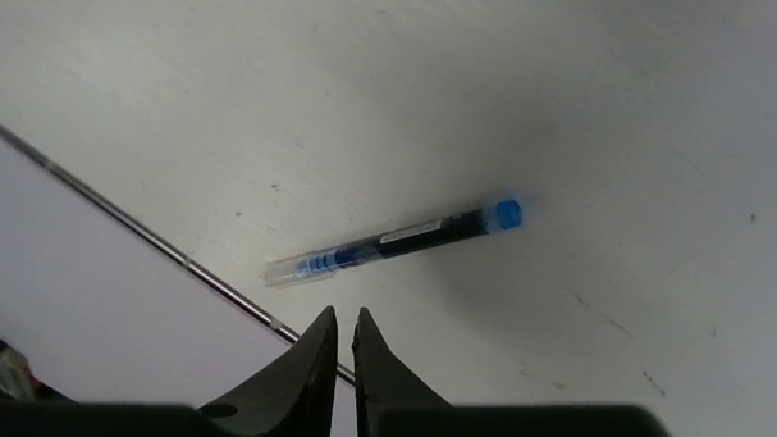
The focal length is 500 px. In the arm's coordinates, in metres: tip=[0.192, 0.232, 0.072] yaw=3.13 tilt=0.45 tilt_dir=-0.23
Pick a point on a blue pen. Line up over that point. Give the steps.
Blue pen: pixel (502, 215)
Where the gripper would land: (421, 200)
Offset right in the picture ~ 0.031 m
Offset up in the picture ~ 0.007 m (measured in the arm's xy plane; from this camera angle, the point appears below the landing spot)
Picture right, in the arm's axes = (cos(yaw), sin(yaw)) = (cos(3.13), sin(3.13)) = (-1.000, 0.012)
Picture up, in the arm's axes = (-sin(yaw), cos(yaw)) = (-0.012, -1.000)
Move = offset right * picture right + offset up * picture up = 0.031 * (-1.000, 0.012) + 0.007 * (-0.012, -1.000) = (-0.031, -0.007) m
New position = tip + move = (0.192, 0.232) + (-0.031, -0.007) = (0.161, 0.225) m
Length of the move = sqrt((-0.031)**2 + (-0.007)**2) = 0.032 m
Lined up before the move (within 0.02 m)? 0.032 >= 0.02, so no
